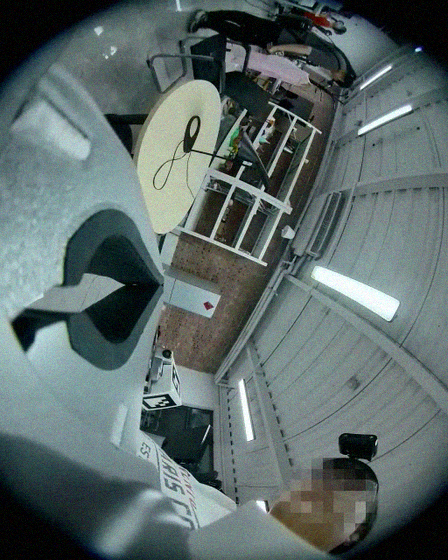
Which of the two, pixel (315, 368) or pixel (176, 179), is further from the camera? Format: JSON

{"estimate": "pixel (315, 368)"}

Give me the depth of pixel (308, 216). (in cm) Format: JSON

{"estimate_cm": 228}

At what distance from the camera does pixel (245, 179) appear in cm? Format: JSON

{"estimate_cm": 172}

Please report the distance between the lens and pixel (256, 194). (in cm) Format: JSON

{"estimate_cm": 176}

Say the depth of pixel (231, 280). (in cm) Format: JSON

{"estimate_cm": 284}

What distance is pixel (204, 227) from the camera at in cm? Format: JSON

{"estimate_cm": 248}

